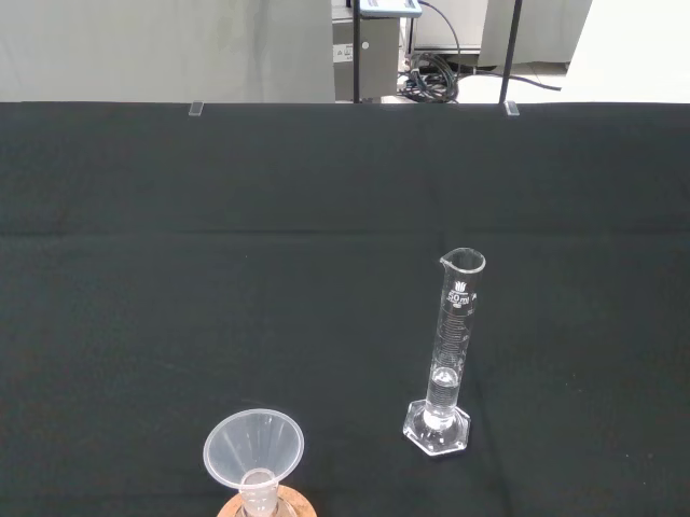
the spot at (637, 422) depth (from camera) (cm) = 60.4
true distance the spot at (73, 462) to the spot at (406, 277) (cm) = 38.4
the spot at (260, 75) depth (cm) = 207.5
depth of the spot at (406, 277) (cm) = 74.9
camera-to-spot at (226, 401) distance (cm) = 61.2
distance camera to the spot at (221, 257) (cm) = 76.9
